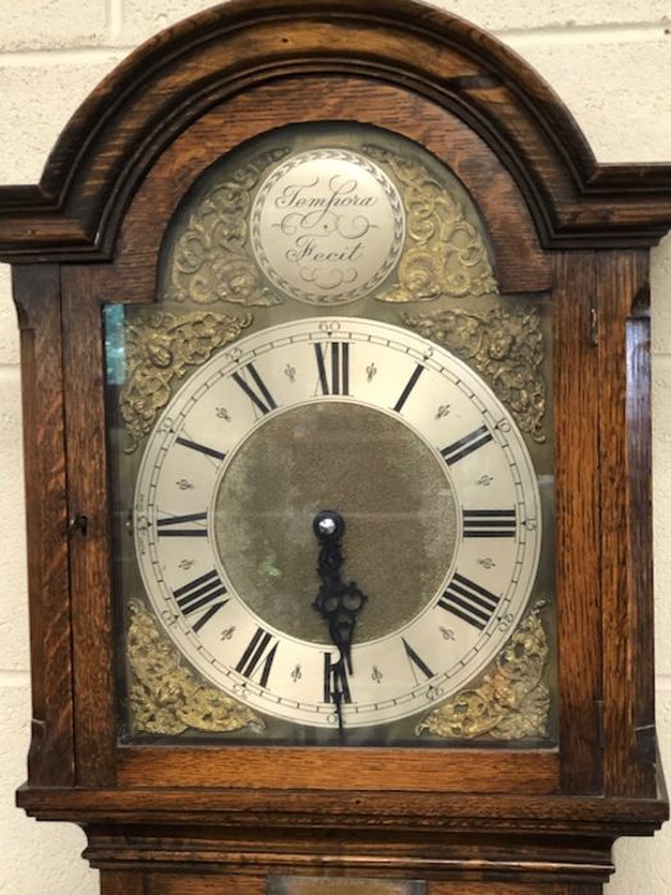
70 mm: is the engraved arch plate seen at <327, 226> wider than that?
A: Yes B: No

A

i wonder if the clock dial is wider than 300 mm
A: Yes B: No

B

Does a 30 mm opening suffice to grasp the gilt metal ornament seen at <433, 238> across its width?
A: Yes B: No

B

What's the length of the vector from the gilt metal ornament seen at <433, 238> to the clock dial seen at <387, 498>?
A: 162 mm B: 88 mm

A

